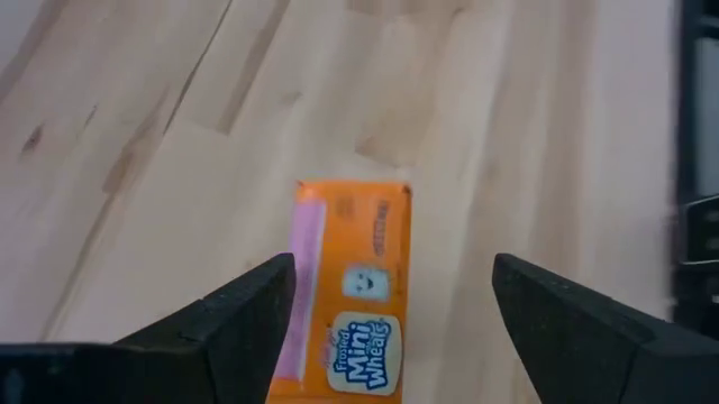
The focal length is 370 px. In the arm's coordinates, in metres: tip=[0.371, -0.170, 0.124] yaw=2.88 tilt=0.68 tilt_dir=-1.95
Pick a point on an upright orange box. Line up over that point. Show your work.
Upright orange box: at (351, 297)
Where the gripper would land: (396, 268)
Gap right in the image ≈ -0.013 m
Gap up in the image ≈ -0.009 m
Image right, in the arm's axes = (cos(yaw), sin(yaw)) = (cos(2.88), sin(2.88)) = (-0.966, 0.259)
Image up, in the arm's axes = (-sin(yaw), cos(yaw)) = (-0.259, -0.966)
Move = gap right · image right + gap up · image up = -0.013 · (-0.966, 0.259) + (-0.009) · (-0.259, -0.966) = (0.015, 0.005) m
Target = tip + move = (0.371, -0.170) + (0.015, 0.005) = (0.386, -0.165) m
Length of the move = √(0.015² + 0.005²) = 0.016 m
Lined up before the move (within 0.02 m)? 0.016 < 0.02, so yes
